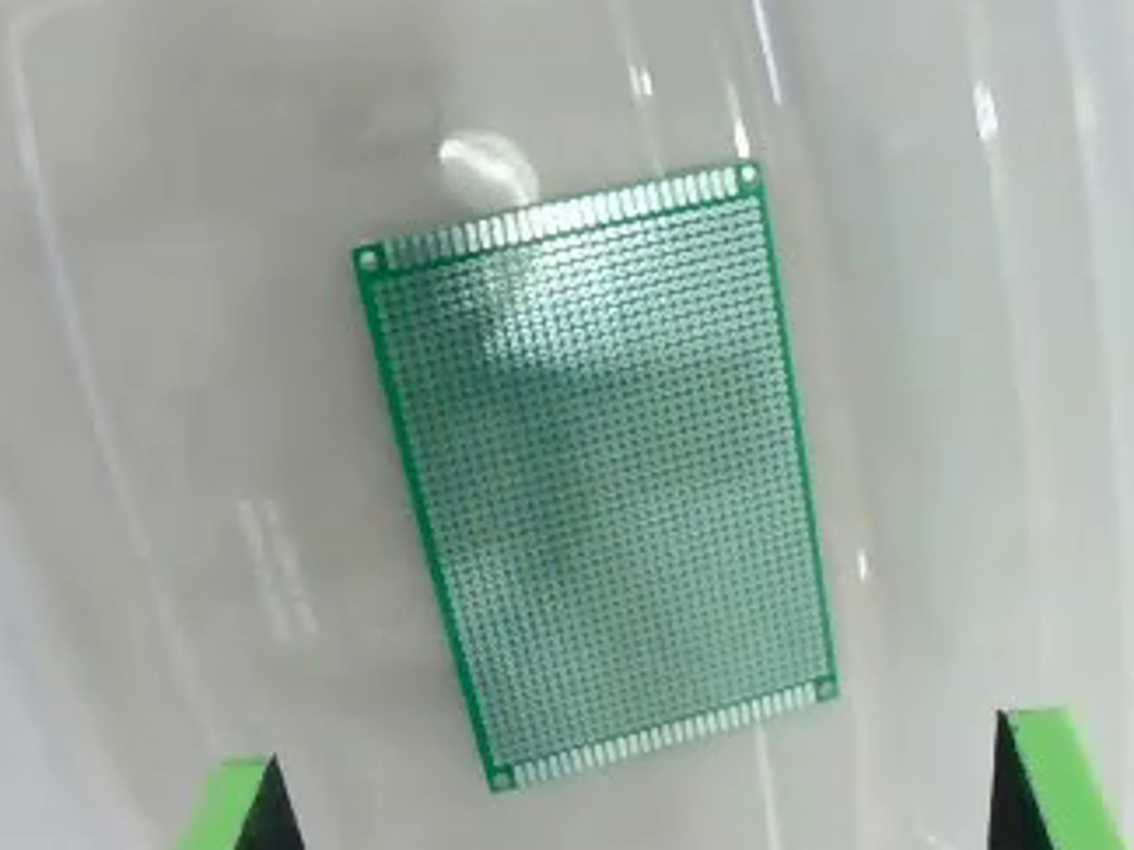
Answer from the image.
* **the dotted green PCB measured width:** 0.080 m
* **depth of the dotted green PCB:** 0.248 m
